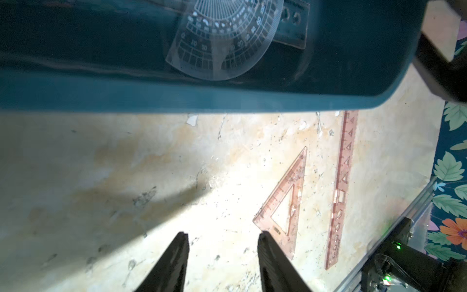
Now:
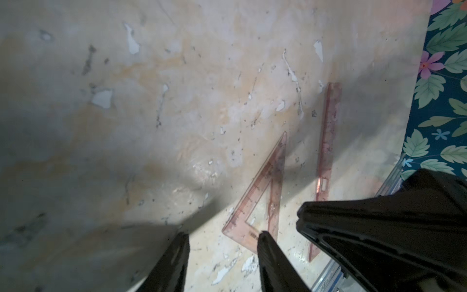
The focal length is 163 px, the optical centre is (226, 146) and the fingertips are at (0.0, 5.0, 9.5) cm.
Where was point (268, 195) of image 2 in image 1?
[290, 197]
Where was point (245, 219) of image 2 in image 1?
[270, 215]
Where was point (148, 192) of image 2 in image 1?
[208, 181]
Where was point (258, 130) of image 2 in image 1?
[284, 144]
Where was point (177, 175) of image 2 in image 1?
[227, 172]
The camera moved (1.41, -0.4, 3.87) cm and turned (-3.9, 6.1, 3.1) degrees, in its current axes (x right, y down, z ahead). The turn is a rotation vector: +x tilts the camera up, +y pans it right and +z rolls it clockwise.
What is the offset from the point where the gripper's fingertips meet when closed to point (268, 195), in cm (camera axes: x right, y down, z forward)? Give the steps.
In image 1: (290, 197)
Lens distortion: small
Without the rotation = (290, 197) rotated by (3.9, -6.1, -3.1) degrees = (272, 181)
Shift in y = 181 − 195 = -14 px
Pixels from centre = 181 − 146 = 35 px
Depth = (focal length × move down − pixels from centre × move ahead) / shift = (163 × (-0.4) − 35 × 3.87) / (-14) = (-65.2 − 135.45) / (-14) = -200.65 / (-14) = 14.3 cm
Right of the camera ≈ 3.6 cm
Down from the camera ≈ 4.0 cm
From the fingertips = (right, down, depth) − fingertips = (3.6, 4.0, 14.3) − (0.0, 5.0, 9.5) = (3.6, -1.0, 4.8) cm
Between the fingers? no
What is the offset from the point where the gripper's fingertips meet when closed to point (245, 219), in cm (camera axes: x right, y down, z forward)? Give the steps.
In image 1: (270, 215)
Lens distortion: small
Without the rotation = (270, 215) rotated by (3.9, -6.1, -3.1) degrees = (254, 199)
Shift in y = 199 − 219 = -20 px
Pixels from centre = 199 − 146 = 53 px
Depth = (focal length × move down − pixels from centre × move ahead) / shift = (163 × (-0.4) − 53 × 3.87) / (-20) = (-65.2 − 205.11) / (-20) = -270.31 / (-20) = 13.5 cm
Right of the camera ≈ 1.5 cm
Down from the camera ≈ 5.7 cm
From the fingertips = (right, down, depth) − fingertips = (1.5, 5.7, 13.5) − (0.0, 5.0, 9.5) = (1.5, 0.7, 4.0) cm
Between the fingers? no
